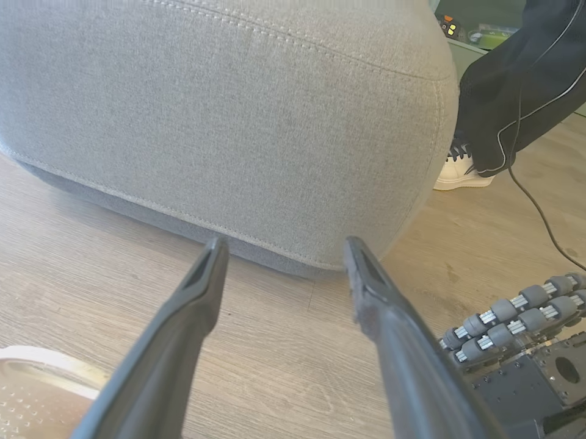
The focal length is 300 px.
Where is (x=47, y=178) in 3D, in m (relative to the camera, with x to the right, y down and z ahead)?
(-0.339, -0.056, 0.405)

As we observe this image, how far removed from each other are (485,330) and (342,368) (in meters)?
0.18

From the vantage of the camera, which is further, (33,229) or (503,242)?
(503,242)

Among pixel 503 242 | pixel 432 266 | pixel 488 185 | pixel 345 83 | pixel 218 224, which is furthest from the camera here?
pixel 488 185

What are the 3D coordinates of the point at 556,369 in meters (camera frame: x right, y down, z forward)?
(0.246, 0.141, 0.271)

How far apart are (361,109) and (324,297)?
0.31m

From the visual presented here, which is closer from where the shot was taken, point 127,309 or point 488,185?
point 127,309

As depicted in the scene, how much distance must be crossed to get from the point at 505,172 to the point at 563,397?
0.83m

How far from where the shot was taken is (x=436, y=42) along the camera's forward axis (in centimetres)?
27.2

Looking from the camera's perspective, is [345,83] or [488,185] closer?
[345,83]

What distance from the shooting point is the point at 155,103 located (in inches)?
10.51

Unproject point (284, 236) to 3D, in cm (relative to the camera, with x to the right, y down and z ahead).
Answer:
(-1.0, 2.0, 33.8)

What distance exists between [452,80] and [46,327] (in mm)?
525

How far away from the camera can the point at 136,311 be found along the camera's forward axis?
395 millimetres

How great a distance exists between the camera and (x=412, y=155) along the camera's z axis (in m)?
0.26

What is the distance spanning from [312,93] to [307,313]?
1.042 feet

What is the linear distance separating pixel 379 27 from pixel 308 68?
7.6cm

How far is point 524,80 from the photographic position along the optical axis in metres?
0.57

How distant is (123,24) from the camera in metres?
0.24

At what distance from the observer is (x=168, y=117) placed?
27.3 centimetres

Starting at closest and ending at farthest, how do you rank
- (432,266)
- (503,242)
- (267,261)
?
(267,261), (432,266), (503,242)

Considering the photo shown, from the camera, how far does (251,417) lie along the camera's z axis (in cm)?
34.3

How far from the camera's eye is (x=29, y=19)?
9.90 inches
